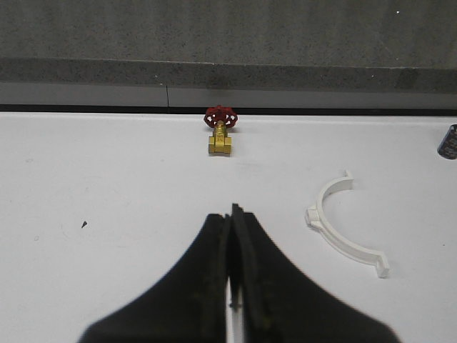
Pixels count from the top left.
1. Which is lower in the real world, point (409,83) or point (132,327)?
point (409,83)
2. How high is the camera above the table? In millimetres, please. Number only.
347
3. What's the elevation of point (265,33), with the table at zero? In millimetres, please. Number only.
117
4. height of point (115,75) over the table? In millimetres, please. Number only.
69
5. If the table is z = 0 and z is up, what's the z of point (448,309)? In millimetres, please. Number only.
0
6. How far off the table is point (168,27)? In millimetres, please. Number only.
124
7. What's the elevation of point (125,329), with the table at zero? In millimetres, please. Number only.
287
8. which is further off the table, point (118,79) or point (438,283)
point (118,79)
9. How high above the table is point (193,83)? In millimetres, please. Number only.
60
